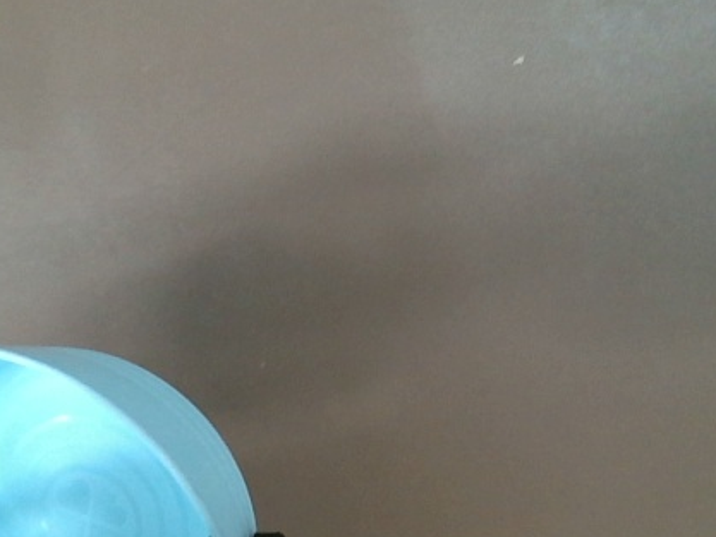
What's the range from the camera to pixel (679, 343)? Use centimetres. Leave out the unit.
37

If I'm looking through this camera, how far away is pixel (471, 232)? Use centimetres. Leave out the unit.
38

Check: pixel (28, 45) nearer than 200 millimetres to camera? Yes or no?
no

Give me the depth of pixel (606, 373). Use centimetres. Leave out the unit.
39

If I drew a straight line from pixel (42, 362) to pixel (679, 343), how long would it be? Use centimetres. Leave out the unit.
34

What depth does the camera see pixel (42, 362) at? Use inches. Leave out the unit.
5

